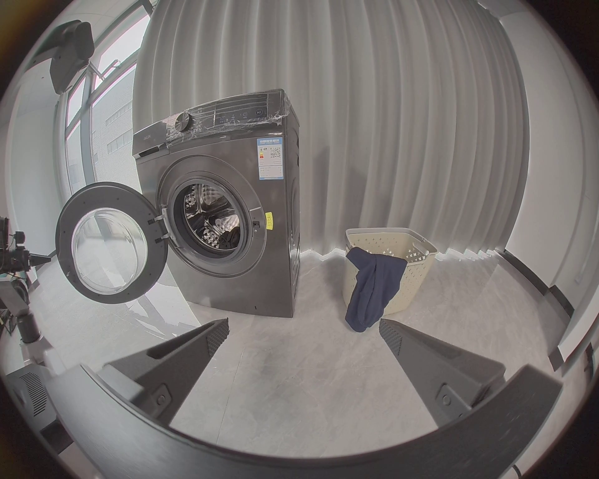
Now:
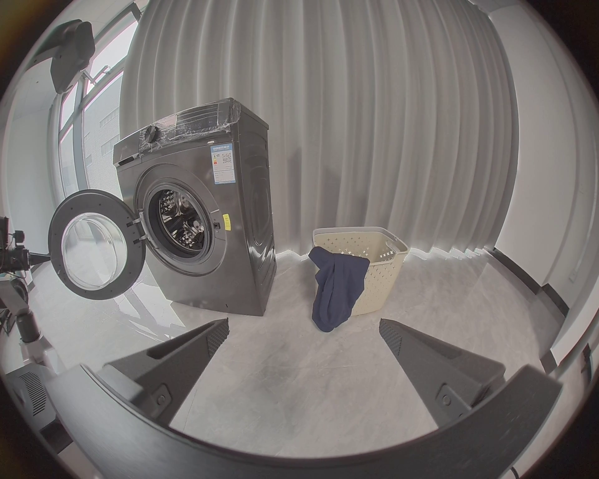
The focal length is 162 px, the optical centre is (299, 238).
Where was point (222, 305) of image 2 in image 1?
[250, 307]
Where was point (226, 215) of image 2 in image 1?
[268, 213]
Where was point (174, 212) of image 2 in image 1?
[195, 209]
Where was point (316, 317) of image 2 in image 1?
[352, 317]
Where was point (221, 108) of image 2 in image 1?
[271, 98]
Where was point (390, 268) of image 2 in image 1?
[420, 268]
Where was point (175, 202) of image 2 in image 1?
[196, 199]
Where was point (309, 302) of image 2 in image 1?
[337, 303]
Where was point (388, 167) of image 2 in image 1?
[411, 169]
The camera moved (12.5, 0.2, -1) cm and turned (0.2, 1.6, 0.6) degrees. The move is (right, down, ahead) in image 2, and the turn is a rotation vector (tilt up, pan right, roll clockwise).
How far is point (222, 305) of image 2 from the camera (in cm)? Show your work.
Same point in image 1: (250, 307)
Lens distortion: too large to triangulate
Depth by eye ≈ 68.0 cm
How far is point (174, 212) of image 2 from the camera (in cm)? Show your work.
Same point in image 1: (195, 209)
Lens distortion: too large to triangulate
Depth by eye ≈ 78.6 cm
